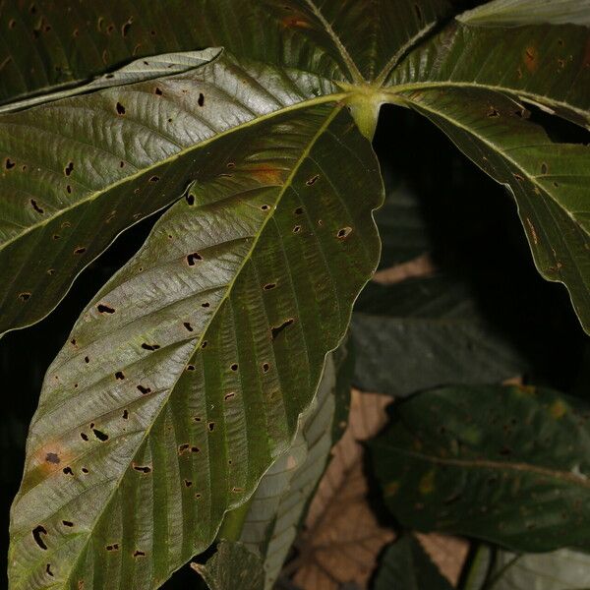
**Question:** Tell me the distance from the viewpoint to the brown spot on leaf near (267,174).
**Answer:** 41.3 cm

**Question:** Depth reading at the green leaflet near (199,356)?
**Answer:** 39.7 cm

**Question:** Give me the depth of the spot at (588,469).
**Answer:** 63.4 cm

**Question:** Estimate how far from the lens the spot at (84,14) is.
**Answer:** 45.9 cm

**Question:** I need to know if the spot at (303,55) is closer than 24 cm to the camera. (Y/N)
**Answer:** N

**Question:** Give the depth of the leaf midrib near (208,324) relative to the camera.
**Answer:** 39.7 cm

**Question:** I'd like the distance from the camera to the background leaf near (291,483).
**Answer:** 55.7 cm

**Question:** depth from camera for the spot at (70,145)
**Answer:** 41.4 cm

